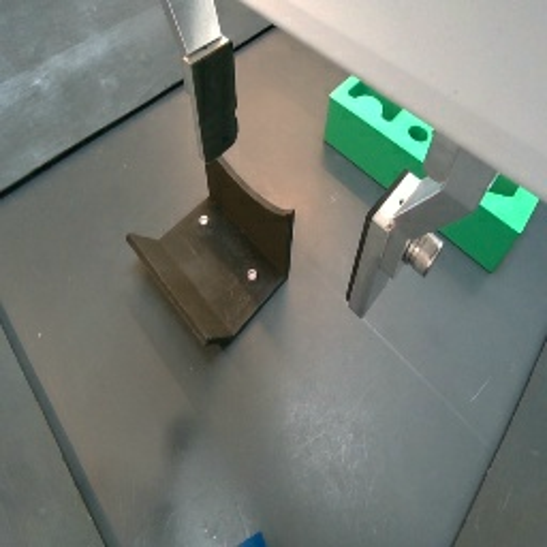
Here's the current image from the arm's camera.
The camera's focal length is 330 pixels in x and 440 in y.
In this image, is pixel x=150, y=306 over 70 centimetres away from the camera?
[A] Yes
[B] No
B

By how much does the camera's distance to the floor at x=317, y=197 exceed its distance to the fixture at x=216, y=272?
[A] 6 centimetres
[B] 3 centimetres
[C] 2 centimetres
A

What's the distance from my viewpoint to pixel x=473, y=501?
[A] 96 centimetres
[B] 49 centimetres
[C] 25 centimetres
C

